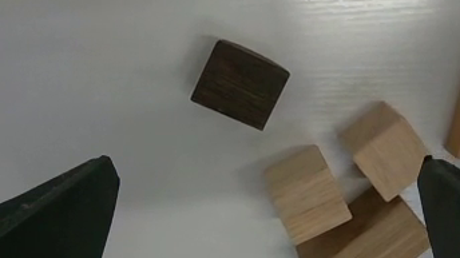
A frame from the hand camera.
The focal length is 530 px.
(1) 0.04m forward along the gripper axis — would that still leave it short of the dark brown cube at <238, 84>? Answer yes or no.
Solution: Yes
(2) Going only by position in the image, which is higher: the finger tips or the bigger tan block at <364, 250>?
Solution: The finger tips
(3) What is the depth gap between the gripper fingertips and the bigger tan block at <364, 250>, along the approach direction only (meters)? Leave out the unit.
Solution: 0.023
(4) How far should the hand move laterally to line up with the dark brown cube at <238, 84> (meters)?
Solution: 0.014 left
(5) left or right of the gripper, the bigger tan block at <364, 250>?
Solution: right
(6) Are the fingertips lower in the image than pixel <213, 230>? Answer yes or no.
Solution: No
